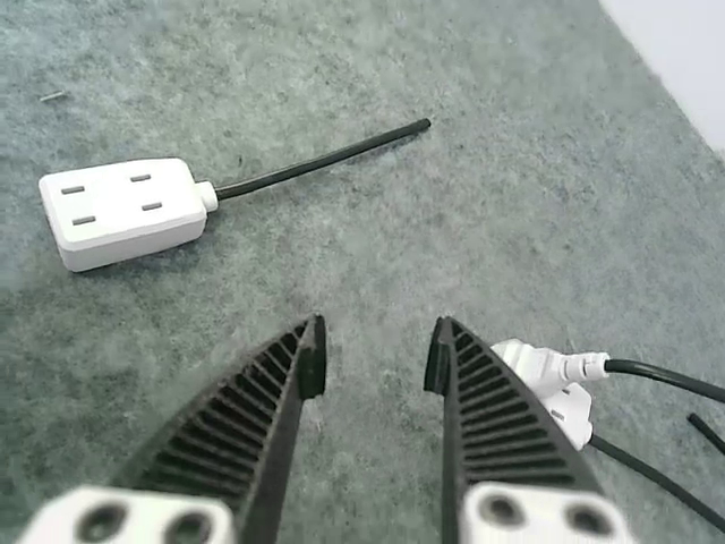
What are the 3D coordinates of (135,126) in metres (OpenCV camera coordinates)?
(-0.101, -0.062, 0.219)

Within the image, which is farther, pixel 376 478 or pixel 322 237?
pixel 322 237

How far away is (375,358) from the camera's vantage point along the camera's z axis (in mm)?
212

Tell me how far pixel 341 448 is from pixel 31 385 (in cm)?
10.5

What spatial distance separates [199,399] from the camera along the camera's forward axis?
99 mm

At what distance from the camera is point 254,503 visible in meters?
0.079

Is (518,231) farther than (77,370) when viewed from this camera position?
Yes

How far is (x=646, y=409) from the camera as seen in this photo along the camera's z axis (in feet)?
0.841

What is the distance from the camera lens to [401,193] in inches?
10.24

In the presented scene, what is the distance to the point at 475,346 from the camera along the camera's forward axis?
0.123 meters

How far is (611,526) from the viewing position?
7.3 cm

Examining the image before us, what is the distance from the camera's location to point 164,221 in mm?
185

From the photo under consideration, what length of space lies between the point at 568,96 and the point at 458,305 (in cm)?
21.0

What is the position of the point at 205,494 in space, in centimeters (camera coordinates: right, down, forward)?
(-2.6, 3.4, 7.9)

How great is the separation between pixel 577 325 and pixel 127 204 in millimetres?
216

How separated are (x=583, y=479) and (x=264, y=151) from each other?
0.651ft

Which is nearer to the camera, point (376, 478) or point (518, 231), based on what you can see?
point (376, 478)
